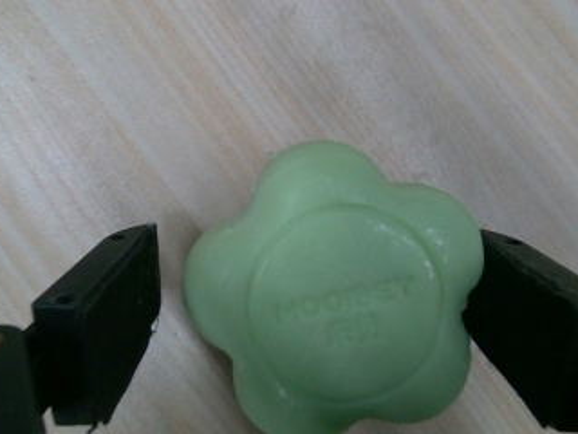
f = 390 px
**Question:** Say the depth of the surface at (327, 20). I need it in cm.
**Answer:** I'd say 11.0 centimetres.

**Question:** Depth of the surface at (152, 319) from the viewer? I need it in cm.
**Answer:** 8.6 centimetres, roughly.

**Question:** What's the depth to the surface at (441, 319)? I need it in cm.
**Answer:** Its depth is about 8.0 centimetres.

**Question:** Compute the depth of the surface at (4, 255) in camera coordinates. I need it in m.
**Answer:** 0.105 metres.

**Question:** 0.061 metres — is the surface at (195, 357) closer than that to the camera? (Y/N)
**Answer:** N

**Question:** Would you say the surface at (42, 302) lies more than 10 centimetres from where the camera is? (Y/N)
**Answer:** N

